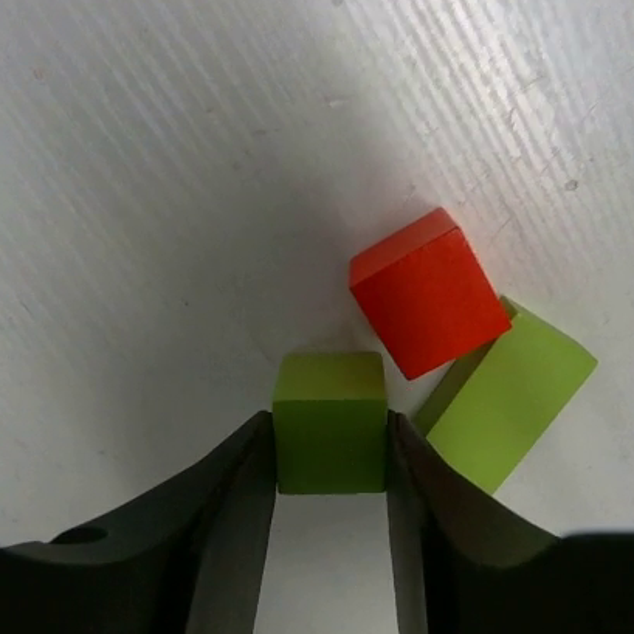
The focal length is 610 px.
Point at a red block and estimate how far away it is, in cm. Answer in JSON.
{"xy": [423, 292], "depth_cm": 12.3}
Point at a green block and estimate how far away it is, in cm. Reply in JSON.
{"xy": [330, 396], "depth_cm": 13.3}
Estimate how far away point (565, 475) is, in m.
0.168
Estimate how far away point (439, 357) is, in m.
0.128
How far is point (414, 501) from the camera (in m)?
0.092
